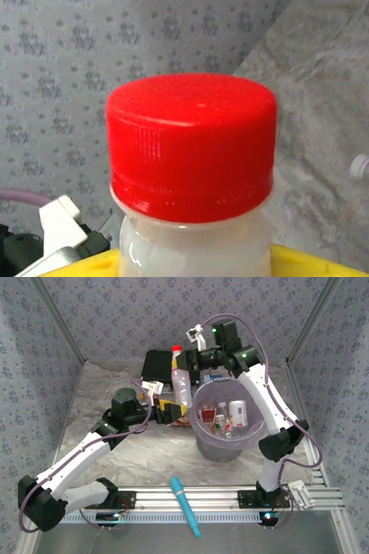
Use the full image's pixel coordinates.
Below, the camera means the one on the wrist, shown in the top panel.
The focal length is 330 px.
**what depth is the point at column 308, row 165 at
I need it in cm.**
Roughly 50 centimeters.

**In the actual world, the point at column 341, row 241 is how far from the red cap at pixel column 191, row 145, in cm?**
45 centimeters or so.

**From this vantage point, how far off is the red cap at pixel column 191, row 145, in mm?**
Around 50 millimeters.

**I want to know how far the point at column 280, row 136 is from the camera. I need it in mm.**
Somewhere near 559 millimeters.

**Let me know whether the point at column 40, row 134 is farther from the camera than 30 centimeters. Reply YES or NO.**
YES

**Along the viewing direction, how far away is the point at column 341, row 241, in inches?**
Looks like 17 inches.

